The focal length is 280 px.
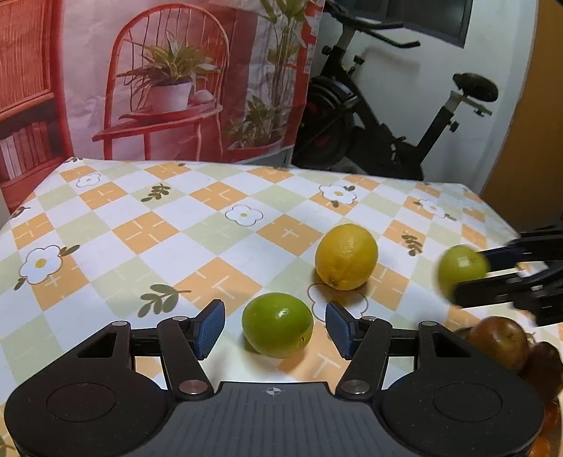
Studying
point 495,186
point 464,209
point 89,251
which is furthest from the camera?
point 495,186

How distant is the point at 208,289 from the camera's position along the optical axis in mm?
223

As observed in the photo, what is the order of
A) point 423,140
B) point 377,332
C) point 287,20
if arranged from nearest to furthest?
1. point 377,332
2. point 287,20
3. point 423,140

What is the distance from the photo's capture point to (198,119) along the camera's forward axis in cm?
81.0

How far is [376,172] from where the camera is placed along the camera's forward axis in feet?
4.101

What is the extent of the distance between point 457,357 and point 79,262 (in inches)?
11.35

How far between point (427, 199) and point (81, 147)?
2.546 ft

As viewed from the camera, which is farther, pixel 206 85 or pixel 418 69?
pixel 418 69

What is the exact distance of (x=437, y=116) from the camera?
0.959 metres

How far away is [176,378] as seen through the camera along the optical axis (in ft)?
0.196

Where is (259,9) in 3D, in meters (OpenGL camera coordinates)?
(-0.069, 0.756, -0.724)

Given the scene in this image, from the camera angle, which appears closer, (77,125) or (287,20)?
(77,125)

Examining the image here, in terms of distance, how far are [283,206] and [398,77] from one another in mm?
1303

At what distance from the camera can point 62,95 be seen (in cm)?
41.8

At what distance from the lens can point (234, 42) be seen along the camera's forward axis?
2.435 ft

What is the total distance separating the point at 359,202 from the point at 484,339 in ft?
0.884

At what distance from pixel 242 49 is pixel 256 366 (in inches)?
36.93

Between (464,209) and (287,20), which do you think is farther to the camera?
(287,20)

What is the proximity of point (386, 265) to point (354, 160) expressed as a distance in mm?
1140

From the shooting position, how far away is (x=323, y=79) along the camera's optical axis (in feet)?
3.889

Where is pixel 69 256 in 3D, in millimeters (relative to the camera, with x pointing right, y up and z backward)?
(-211, -26, -214)

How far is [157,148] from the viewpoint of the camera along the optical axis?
2.426 ft

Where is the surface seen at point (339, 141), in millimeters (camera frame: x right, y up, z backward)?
(286, 427, -1284)
